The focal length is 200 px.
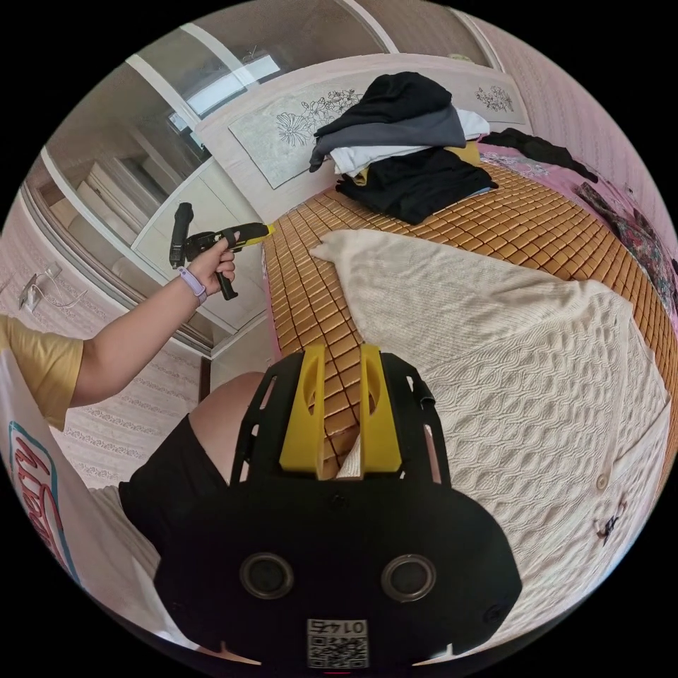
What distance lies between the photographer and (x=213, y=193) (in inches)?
24.54

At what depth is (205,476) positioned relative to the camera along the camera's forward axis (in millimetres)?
177

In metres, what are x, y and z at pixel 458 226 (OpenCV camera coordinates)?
(0.212, -0.213, 0.279)

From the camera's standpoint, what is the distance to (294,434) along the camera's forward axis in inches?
2.64

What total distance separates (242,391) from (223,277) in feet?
0.701

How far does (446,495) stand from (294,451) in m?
0.051

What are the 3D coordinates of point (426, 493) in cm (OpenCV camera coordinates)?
(2.5, 4.2, 4.4)

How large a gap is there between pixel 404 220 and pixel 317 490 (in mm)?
420

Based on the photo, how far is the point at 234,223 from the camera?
77.5 centimetres

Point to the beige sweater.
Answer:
[537, 368]

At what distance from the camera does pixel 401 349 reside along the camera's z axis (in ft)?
0.731

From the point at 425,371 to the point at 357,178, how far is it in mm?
442

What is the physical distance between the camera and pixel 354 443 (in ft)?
0.660

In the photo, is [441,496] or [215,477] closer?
[441,496]

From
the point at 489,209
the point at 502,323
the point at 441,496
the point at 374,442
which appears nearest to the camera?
the point at 441,496

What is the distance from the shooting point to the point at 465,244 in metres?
0.254

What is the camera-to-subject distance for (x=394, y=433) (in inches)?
2.62

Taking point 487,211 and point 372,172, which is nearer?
point 487,211

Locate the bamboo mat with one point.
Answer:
(311,296)

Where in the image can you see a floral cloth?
(635, 240)
